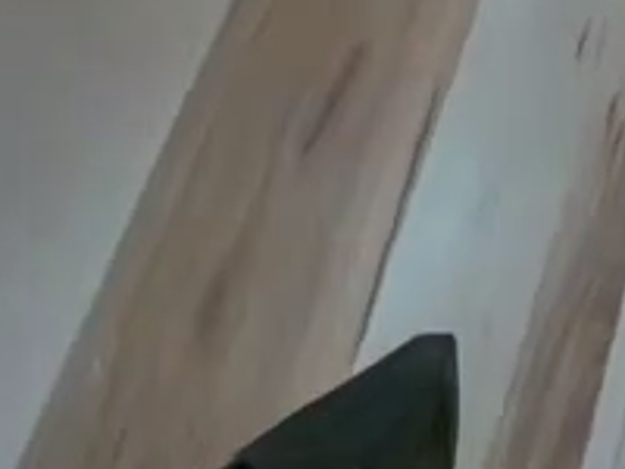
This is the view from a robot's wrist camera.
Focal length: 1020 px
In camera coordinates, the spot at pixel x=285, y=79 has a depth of 194 mm.
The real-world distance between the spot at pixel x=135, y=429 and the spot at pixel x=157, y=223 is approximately 35 mm.
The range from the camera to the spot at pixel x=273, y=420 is 176 mm.
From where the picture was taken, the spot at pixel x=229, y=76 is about 194 mm away.
